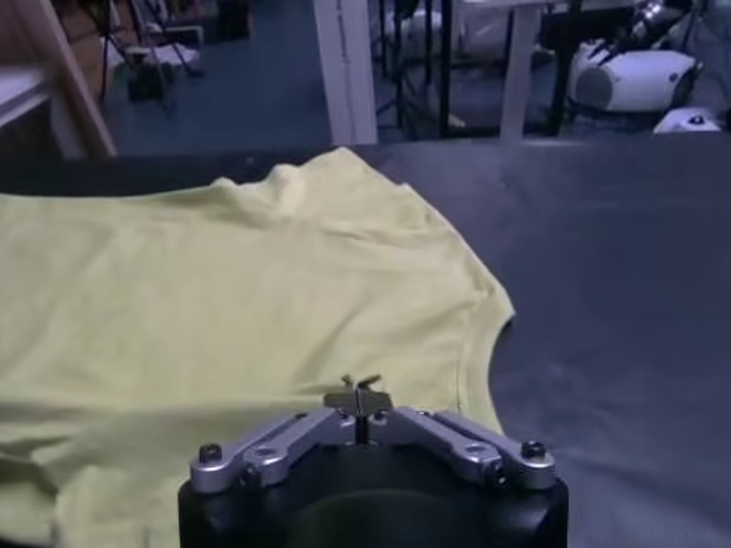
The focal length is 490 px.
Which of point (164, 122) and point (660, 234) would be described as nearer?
point (660, 234)

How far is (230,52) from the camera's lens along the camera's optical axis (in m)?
4.316

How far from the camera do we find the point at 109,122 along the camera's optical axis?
10.600 ft

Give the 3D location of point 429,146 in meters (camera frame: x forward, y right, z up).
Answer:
(0.560, 0.071, 0.143)

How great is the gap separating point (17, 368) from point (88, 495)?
0.132m

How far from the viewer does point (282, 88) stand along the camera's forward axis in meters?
3.428

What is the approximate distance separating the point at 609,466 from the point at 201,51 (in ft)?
16.430

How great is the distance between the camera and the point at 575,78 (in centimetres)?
253.7

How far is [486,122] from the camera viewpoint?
257.1cm

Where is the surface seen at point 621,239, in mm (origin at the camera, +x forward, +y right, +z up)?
(404, 203, 28)

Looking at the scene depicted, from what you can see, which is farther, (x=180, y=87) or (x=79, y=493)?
(x=180, y=87)

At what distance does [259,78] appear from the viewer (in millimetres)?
3664

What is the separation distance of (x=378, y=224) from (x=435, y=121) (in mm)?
2219

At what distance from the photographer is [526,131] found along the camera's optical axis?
95.23 inches

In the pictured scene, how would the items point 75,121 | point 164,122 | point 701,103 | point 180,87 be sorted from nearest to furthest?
point 75,121 < point 701,103 < point 164,122 < point 180,87

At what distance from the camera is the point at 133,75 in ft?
11.864

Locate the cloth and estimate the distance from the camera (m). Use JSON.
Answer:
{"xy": [180, 282], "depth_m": 0.395}

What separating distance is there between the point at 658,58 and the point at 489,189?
8.278ft
